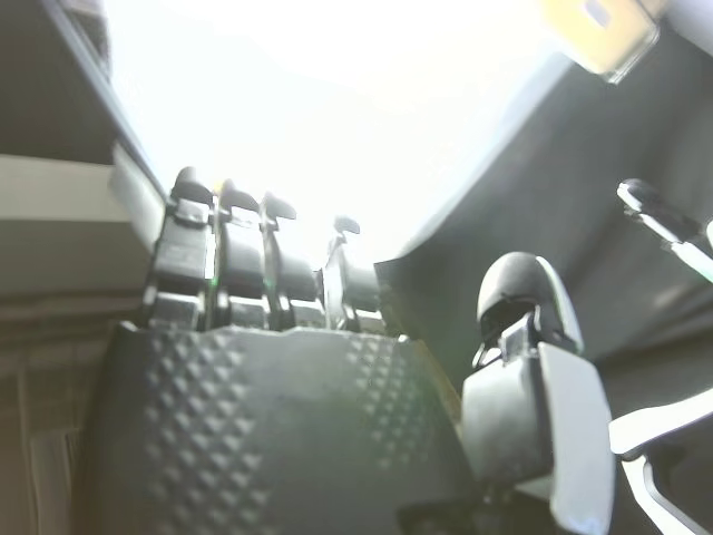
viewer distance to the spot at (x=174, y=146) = 43.9 cm
